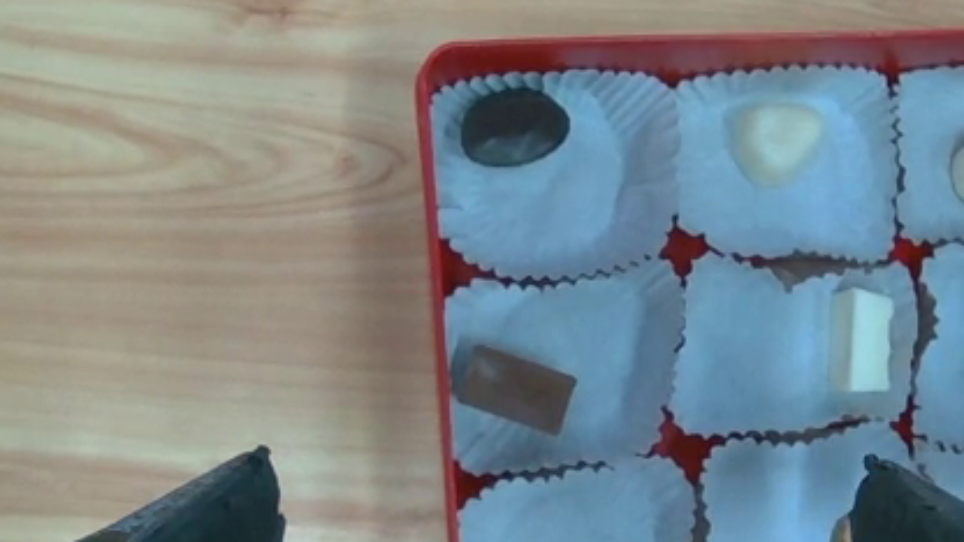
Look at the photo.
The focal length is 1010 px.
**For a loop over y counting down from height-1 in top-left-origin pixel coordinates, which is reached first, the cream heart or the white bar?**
the white bar

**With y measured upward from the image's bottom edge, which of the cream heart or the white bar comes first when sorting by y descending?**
the cream heart

